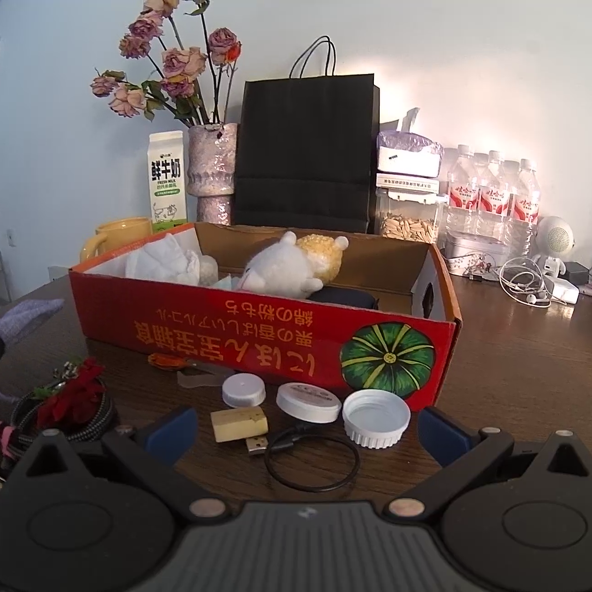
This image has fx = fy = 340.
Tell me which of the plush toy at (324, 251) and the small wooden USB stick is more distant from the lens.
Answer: The plush toy.
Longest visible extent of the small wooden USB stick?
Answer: 3.1 centimeters.
